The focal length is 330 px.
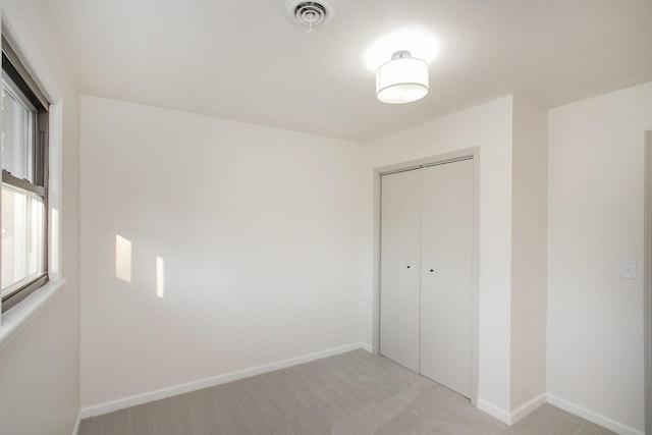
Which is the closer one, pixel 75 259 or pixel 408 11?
pixel 408 11

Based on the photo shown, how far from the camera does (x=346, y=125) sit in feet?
10.5

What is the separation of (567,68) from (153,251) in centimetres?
316

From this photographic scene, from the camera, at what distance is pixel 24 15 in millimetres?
1258

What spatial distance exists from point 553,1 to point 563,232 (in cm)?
182

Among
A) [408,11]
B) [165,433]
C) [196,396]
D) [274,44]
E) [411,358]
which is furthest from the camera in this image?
[411,358]

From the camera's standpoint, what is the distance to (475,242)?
2.65 meters

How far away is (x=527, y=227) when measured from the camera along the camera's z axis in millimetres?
2521

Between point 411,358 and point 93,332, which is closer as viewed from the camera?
point 93,332

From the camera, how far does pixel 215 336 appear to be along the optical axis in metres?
2.94

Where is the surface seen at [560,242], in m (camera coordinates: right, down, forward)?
(1.86, 0.20, 2.62)

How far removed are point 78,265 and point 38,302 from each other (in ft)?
3.99

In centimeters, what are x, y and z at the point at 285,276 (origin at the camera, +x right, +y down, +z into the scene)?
(-40, 59, 332)

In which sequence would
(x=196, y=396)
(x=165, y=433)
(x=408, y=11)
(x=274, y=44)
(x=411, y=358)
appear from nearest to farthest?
(x=408, y=11), (x=274, y=44), (x=165, y=433), (x=196, y=396), (x=411, y=358)

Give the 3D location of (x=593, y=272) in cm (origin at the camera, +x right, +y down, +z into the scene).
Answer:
(198, 41, 245)

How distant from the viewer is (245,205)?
309 centimetres

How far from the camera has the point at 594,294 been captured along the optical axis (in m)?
2.45

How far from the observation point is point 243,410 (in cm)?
253

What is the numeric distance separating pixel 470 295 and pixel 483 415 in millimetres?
870

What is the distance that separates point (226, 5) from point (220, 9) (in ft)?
0.15

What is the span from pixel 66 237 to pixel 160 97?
118 cm

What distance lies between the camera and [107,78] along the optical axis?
7.19 ft

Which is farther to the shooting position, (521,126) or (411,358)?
(411,358)
